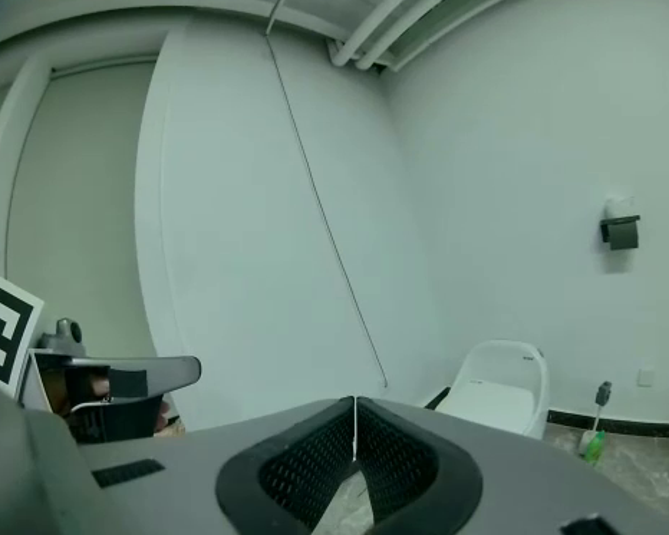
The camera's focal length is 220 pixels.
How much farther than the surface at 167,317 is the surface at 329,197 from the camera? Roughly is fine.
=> 0.42 meters
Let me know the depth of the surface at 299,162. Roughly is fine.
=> 1.01 meters
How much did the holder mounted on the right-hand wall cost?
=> I can't tell what the wall holder cost from a photo.
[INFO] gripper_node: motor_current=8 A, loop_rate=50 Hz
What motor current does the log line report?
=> The log line reports a motor current of 8 A.
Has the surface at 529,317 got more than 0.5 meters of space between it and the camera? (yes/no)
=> yes
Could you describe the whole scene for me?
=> This is a wide-angle view of a plain room with pale walls, seen from above a gripper with dark, textured fingers. A white toilet stands near the corner, with a brush and a green item on the floor to its right and a dark holder on the wall above. Pipes run along the ceiling, and part of a black-and-white marker shows at the left edge.
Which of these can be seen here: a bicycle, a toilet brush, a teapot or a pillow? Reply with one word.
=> Brush
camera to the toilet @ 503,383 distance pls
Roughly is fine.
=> 0.73 meters
